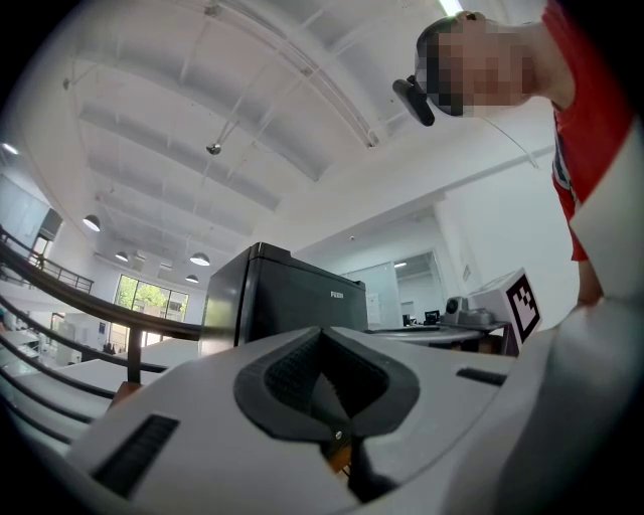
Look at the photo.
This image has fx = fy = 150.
- farthest of the fridge at 287,303 and pixel 188,320: Pixel 188,320
- nearer the camera, pixel 258,184 or pixel 288,151: Pixel 288,151
- depth difference (pixel 189,319 farther than pixel 242,309): 5.07 m
